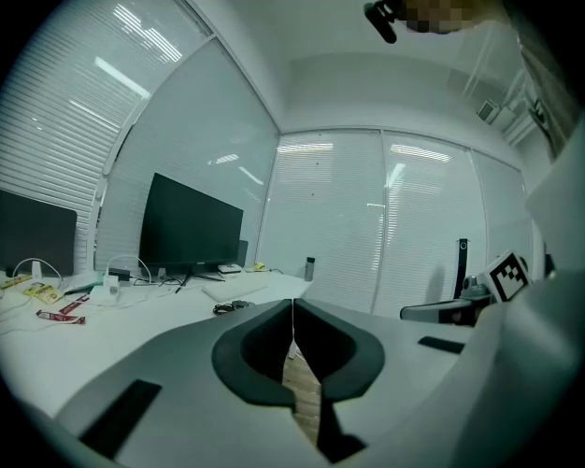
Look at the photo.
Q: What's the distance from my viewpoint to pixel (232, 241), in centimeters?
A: 89.6
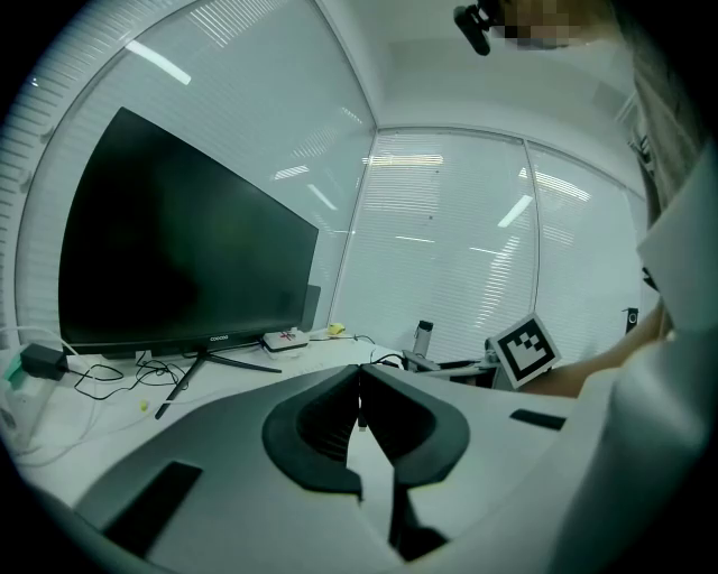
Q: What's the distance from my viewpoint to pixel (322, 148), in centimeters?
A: 69.3
